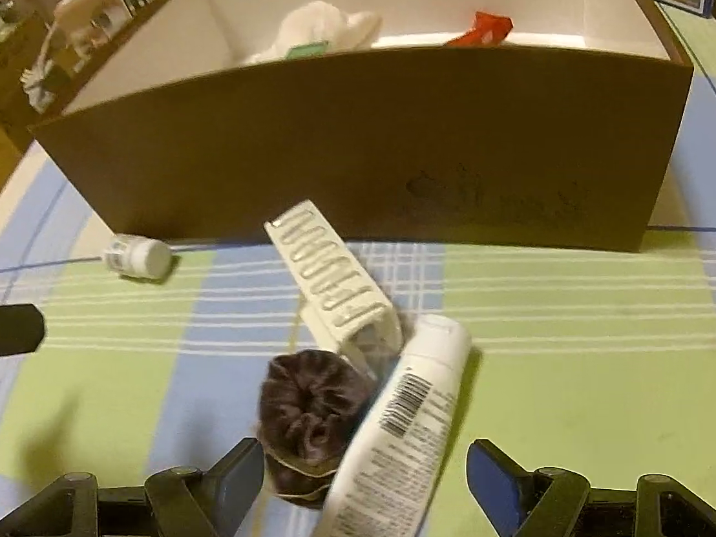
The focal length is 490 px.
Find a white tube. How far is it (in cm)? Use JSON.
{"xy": [382, 490], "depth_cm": 18.5}
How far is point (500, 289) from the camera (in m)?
0.239
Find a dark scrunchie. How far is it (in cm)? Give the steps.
Pixel: (313, 400)
Edges: (259, 402), (348, 443)
Size in pixels = √((348 − 259)² + (443 − 402)²) = 98 px
True size ≈ 4.2 cm
Depth = focal length × true size ÷ size in pixels = 490 × 4.2 ÷ 98 = 21.0 cm
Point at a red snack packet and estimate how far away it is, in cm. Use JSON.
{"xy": [489, 30], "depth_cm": 31.7}
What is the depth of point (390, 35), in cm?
37.8
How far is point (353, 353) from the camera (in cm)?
20.1
